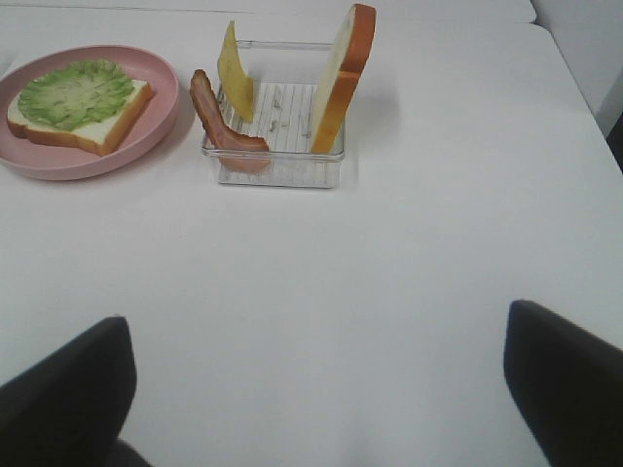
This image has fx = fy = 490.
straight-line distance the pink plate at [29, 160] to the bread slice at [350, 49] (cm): 33.8
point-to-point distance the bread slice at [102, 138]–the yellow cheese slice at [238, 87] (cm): 15.1
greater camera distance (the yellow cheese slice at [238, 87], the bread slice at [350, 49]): yellow cheese slice
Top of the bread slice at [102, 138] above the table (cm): 2.5
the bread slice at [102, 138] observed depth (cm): 48.9
